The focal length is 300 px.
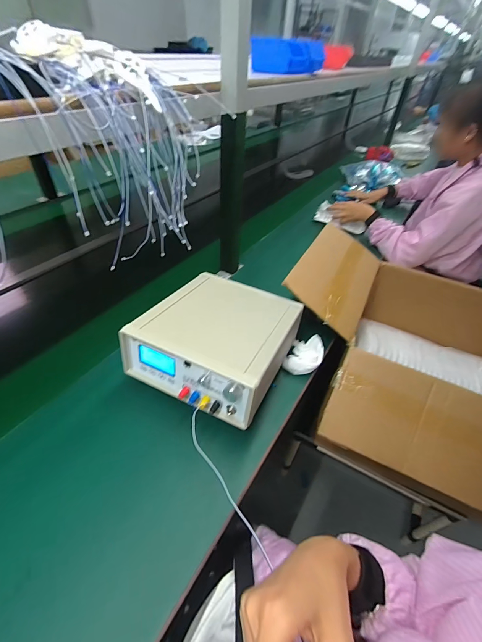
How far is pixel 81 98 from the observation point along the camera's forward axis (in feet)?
1.309

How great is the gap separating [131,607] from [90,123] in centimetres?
69.4

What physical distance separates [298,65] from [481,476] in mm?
1145

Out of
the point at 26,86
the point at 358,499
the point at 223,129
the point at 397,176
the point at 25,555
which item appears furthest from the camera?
the point at 397,176

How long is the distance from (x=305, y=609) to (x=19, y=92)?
1.854ft

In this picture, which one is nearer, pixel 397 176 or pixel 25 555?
pixel 25 555

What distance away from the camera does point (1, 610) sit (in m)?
0.395

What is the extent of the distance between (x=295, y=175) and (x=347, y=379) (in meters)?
1.347

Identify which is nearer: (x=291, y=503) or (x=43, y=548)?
(x=43, y=548)

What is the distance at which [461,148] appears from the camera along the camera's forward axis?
928 millimetres

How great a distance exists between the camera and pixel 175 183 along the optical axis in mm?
545

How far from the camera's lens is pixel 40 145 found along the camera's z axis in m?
0.362

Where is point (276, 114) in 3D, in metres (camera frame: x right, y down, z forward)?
(0.273, -1.581, 2.295)

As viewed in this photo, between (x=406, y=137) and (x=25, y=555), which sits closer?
(x=25, y=555)

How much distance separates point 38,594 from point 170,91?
2.607ft

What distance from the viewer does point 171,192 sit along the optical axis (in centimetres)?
54.1

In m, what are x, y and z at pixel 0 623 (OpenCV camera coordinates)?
(-0.311, 0.391, 0.388)

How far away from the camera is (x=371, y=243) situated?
105.0cm

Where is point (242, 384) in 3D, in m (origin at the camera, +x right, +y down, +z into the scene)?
(0.002, 0.097, 0.453)

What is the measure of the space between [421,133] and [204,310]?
252.9cm

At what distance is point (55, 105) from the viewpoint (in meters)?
0.370

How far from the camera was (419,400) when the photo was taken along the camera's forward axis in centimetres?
61.2

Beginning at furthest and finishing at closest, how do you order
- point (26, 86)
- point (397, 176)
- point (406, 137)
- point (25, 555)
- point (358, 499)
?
point (406, 137)
point (397, 176)
point (358, 499)
point (25, 555)
point (26, 86)
